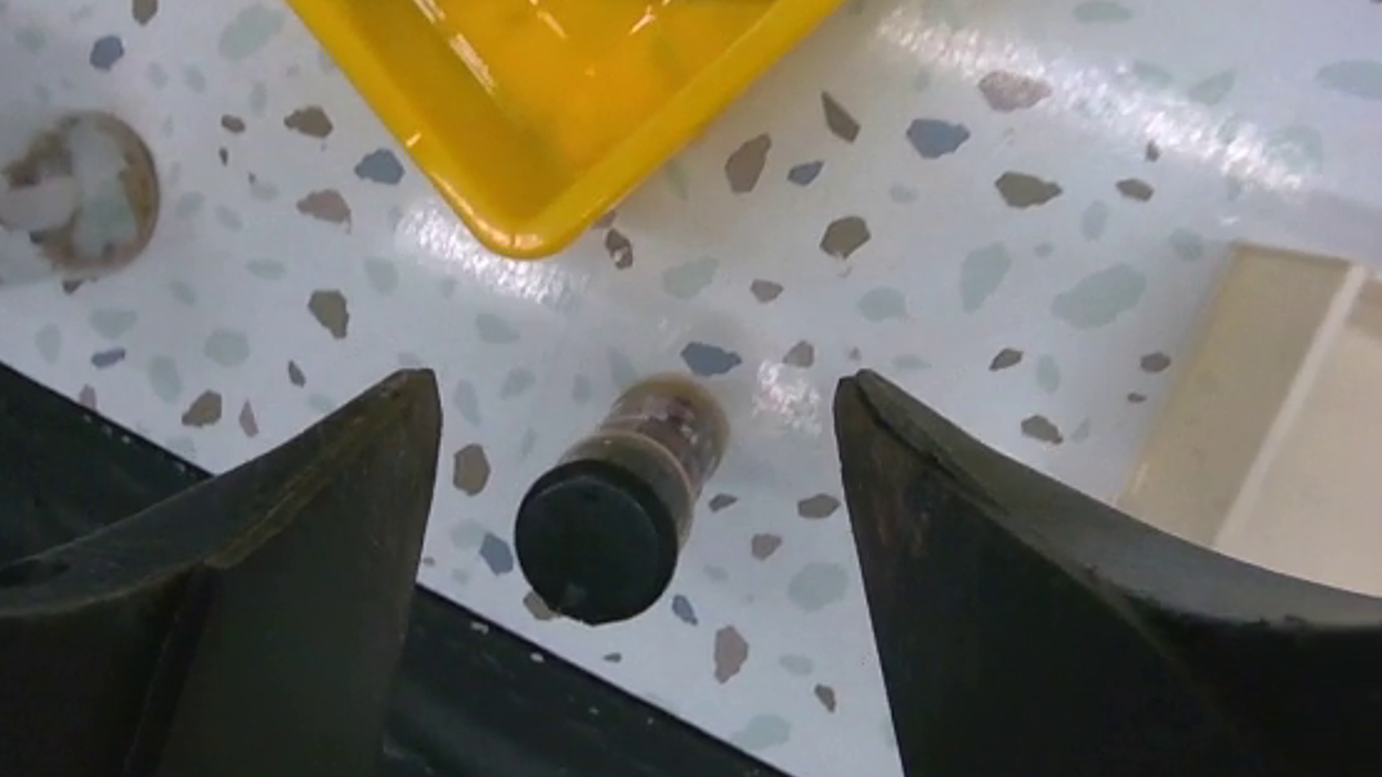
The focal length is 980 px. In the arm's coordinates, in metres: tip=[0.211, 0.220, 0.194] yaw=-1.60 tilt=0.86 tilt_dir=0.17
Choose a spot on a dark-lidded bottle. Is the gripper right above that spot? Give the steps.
Dark-lidded bottle: at (618, 504)
Where the gripper would land: (763, 300)
Error right in the image ≈ -0.022 m
Error up in the image ≈ -0.041 m
Image right, in the arm's axes = (cos(yaw), sin(yaw)) = (cos(-1.60), sin(-1.60)) = (-0.029, -1.000)
Image up, in the arm's axes = (-sin(yaw), cos(yaw)) = (1.000, -0.029)
Move = error right × image right + error up × image up = -0.022 × (-0.029, -1.000) + (-0.041) × (1.000, -0.029) = (-0.040, 0.023) m
New position = tip + move = (0.211, 0.220) + (-0.040, 0.023) = (0.171, 0.243) m
Distance to move = √((-0.040)² + 0.023²) = 0.046 m
Lined up (within 0.02 m)? 0.046 ≥ 0.02, so no
